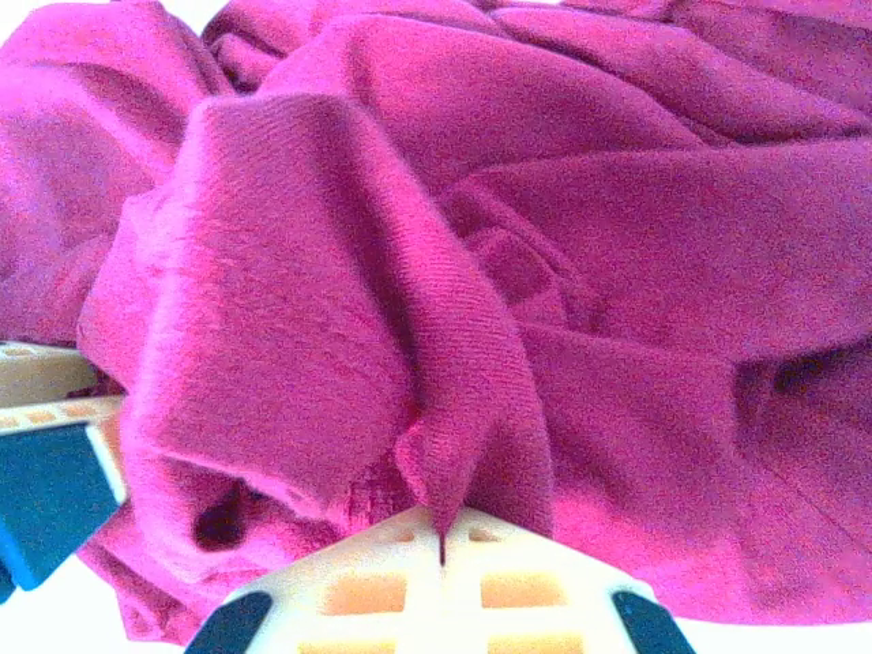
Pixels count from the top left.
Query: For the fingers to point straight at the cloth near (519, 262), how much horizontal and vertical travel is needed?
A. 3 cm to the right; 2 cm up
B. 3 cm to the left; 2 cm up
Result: A. 3 cm to the right; 2 cm up
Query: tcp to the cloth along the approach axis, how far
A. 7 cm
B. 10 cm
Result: B. 10 cm
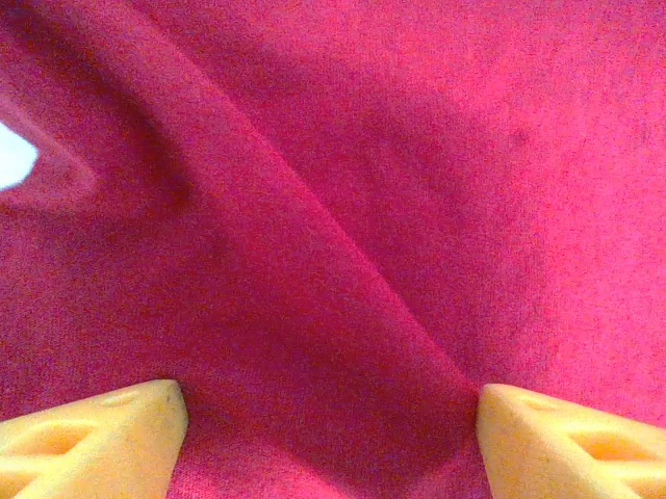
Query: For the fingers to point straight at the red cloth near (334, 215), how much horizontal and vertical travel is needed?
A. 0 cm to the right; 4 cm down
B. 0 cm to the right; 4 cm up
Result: B. 0 cm to the right; 4 cm up
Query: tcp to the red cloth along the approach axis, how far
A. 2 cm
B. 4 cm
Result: A. 2 cm
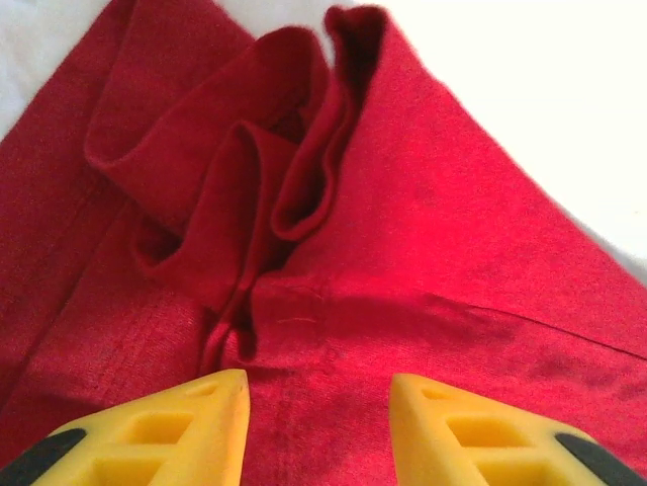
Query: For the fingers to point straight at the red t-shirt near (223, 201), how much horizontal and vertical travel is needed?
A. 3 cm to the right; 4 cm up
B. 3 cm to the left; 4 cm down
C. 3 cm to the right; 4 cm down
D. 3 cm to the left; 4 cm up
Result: D. 3 cm to the left; 4 cm up
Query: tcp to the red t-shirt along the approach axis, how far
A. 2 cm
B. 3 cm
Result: B. 3 cm
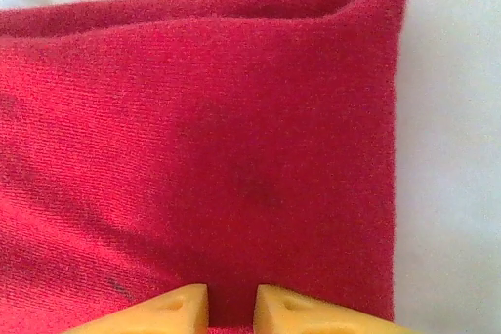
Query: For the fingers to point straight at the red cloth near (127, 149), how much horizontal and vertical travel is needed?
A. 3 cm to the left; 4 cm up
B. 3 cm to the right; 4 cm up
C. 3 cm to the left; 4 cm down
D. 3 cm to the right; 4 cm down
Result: A. 3 cm to the left; 4 cm up
